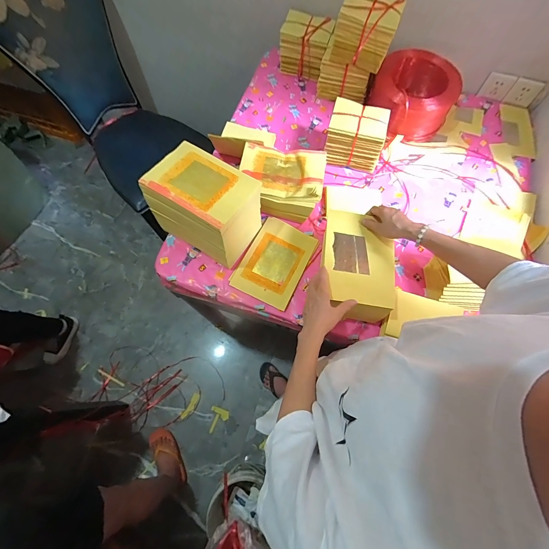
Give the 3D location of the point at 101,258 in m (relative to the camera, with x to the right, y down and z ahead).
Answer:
(-0.931, -0.085, 1.564)

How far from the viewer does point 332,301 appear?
24.10 inches

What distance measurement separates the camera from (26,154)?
1.77 m

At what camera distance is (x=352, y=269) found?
0.64m

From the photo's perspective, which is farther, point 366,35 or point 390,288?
point 366,35

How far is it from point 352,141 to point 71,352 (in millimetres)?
1496

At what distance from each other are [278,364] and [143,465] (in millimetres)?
719

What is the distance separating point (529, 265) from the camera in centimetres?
43.5

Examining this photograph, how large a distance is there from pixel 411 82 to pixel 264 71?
51.0 centimetres

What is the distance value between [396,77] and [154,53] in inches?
52.91

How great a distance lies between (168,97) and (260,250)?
1.55m

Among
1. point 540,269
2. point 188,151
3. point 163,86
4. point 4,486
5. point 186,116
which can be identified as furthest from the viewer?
point 186,116

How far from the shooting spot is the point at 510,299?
0.41m

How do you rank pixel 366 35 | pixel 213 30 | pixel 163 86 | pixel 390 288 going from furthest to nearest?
pixel 163 86
pixel 213 30
pixel 366 35
pixel 390 288

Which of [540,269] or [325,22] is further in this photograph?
[325,22]

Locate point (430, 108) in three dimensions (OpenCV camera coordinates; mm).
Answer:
(453, -482, 827)

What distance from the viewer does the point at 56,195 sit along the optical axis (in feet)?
5.59

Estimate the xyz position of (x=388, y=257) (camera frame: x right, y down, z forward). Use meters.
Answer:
(0.263, -0.038, 0.654)

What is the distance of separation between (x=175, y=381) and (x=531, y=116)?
172.1 cm

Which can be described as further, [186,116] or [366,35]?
[186,116]

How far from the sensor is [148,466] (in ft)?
4.05

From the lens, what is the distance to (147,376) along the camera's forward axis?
135.5 centimetres

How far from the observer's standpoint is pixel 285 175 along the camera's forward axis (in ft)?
2.55
